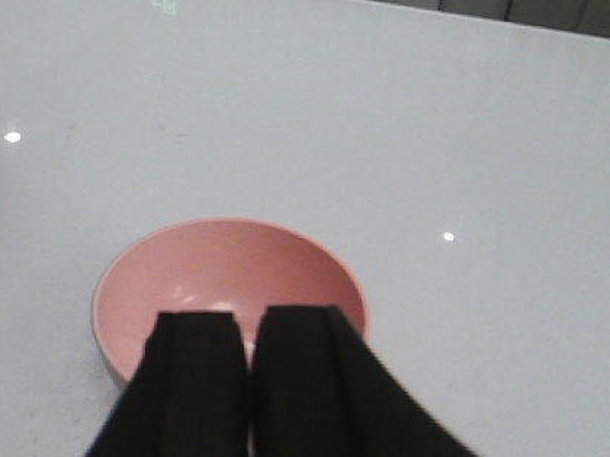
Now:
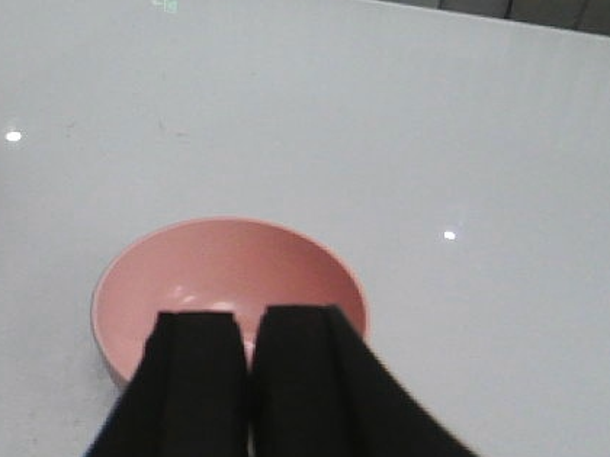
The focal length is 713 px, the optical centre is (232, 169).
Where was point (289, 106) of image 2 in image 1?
[289, 107]
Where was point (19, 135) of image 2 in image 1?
[19, 136]
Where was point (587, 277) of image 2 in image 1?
[586, 278]
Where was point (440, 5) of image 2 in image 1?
[440, 6]
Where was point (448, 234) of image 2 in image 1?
[447, 235]
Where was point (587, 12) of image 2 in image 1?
[586, 14]
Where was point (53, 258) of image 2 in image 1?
[53, 259]
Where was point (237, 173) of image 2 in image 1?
[237, 174]
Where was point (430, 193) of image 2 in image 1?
[429, 194]
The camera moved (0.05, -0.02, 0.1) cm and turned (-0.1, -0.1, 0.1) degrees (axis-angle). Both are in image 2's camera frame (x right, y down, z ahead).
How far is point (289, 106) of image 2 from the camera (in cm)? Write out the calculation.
Same point in image 1: (289, 107)
Lens distortion: small
Without the rotation = (289, 107) rotated by (0.1, 0.1, -0.1) degrees = (290, 106)
Shift in x = 290 - 289 = 1 px, too small to triangulate
Depth ≈ 64.1 cm
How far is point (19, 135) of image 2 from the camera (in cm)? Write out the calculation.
Same point in image 1: (19, 136)
Lens distortion: small
Without the rotation = (19, 136) rotated by (0.1, 0.1, -0.1) degrees = (20, 135)
Shift in x = 20 - 19 = 1 px, too small to triangulate
Depth ≈ 58.0 cm
